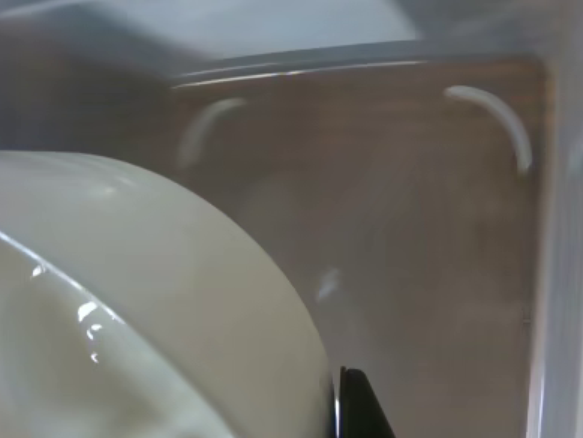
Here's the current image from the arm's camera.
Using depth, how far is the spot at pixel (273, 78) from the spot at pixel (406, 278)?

My estimate is 9.9 cm.

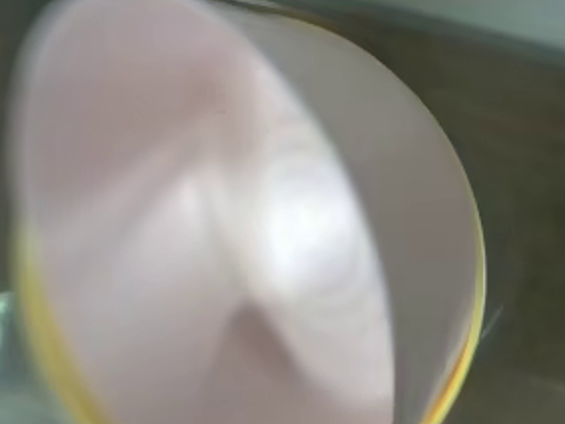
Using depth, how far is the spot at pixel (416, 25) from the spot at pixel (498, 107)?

My estimate is 3.5 cm.

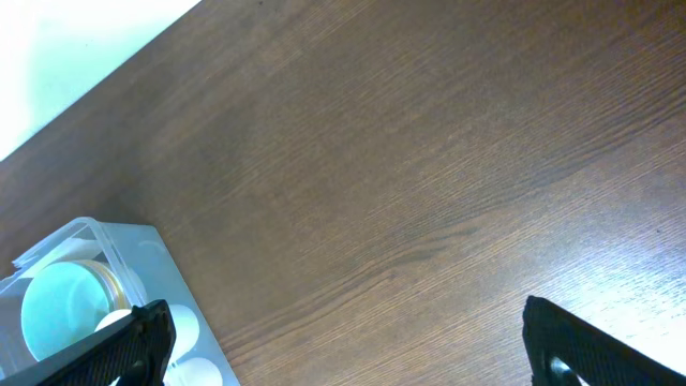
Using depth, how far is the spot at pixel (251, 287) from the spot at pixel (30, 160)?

My estimate is 38.7 cm.

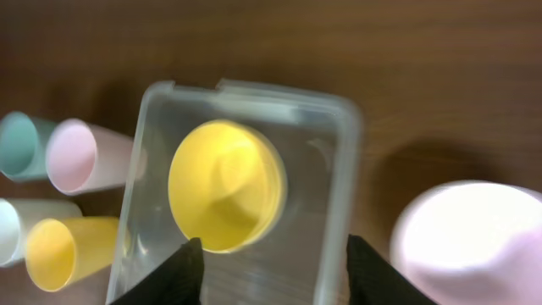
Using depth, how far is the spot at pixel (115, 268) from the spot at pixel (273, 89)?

My estimate is 23.7 cm.

